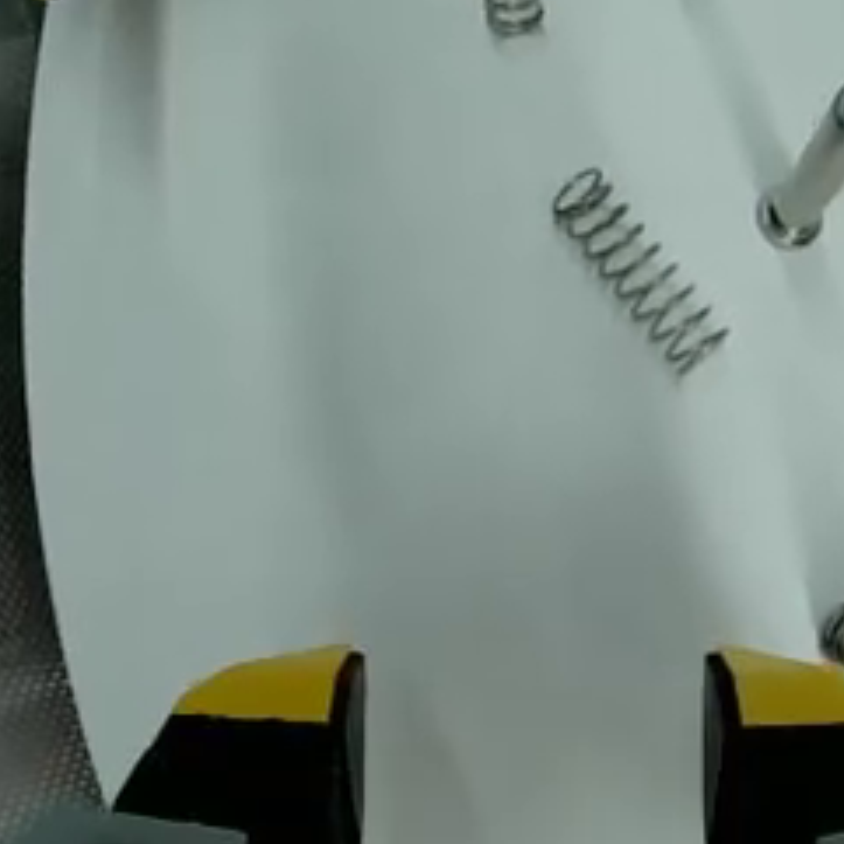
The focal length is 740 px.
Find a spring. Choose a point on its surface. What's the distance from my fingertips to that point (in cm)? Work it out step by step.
Where the fingertips would meet: pixel (529, 670), depth ≈ 12.5 cm
Spring: pixel (593, 211), depth ≈ 17.9 cm
Ahead = object depth - fingertip depth = 17.9 - 12.5 = 5.4 cm
Right of the fingertips ≈ 1.7 cm
Down from the fingertips ≈ -9.1 cm
Total distance = sqrt(ahead^2 + right^2 + down^2) = sqrt(5.4^2 + 1.7^2 + (-9.1)^2) = 10.7 cm
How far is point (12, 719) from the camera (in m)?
0.157
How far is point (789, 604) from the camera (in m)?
0.153
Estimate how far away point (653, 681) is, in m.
0.151
